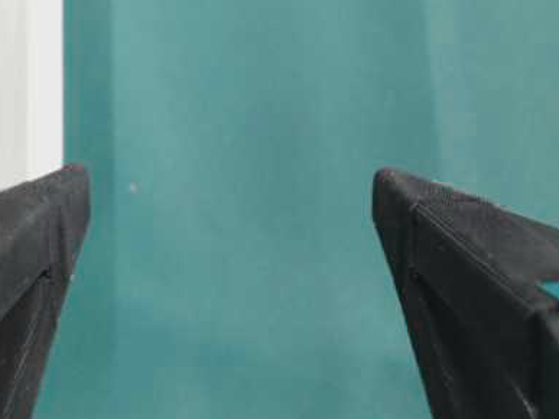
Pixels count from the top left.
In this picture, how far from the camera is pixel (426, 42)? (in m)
0.325
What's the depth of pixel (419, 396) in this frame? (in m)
0.289
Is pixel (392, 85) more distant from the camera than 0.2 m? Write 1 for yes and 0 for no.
1
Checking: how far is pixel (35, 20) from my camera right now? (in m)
0.276
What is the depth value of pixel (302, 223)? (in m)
0.303
